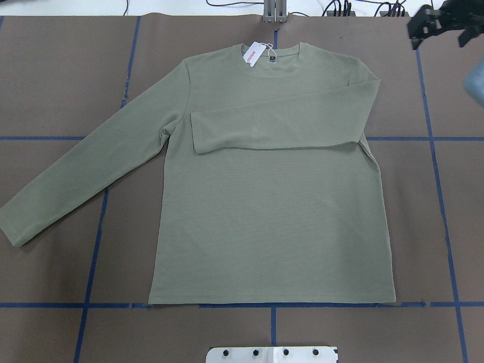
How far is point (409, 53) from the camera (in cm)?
99.7
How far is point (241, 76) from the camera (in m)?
0.966
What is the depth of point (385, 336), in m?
0.737
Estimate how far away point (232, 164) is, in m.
0.866
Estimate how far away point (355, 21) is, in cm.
103.7
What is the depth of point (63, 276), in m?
0.771
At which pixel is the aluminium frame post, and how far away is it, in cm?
(275, 11), 99.0 cm
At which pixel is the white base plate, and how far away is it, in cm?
(242, 354), 70.9 cm
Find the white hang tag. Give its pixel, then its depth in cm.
(255, 51), 98.4 cm
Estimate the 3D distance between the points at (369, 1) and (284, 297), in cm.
101.6
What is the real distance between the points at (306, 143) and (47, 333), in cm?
70.3
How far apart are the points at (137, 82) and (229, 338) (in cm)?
68.9
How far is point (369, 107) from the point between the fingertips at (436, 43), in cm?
26.7
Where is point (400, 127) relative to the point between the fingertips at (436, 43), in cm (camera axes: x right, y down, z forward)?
1.0, 12.2, 24.3
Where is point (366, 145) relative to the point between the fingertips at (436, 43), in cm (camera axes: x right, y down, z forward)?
-8.4, 17.1, 21.6
